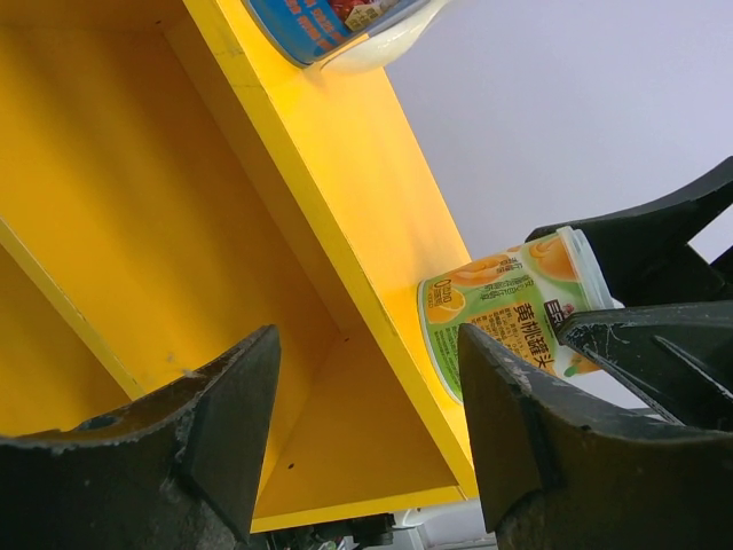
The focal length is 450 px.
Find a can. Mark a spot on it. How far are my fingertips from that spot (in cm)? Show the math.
Where the fingertips would meet: pixel (366, 332), depth ≈ 14.9 cm
Can: pixel (518, 292), depth ≈ 21.7 cm
Forward = object depth - fingertip depth = 21.7 - 14.9 = 6.8 cm
Right of the fingertips ≈ 7.3 cm
Down from the fingertips ≈ -1.0 cm
Distance = √(forward² + right² + down²) = √(6.8² + 7.3² + (-1.0)²) = 10.0 cm
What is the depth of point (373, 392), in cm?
35.4
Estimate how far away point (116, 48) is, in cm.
32.1
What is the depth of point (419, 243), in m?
0.286
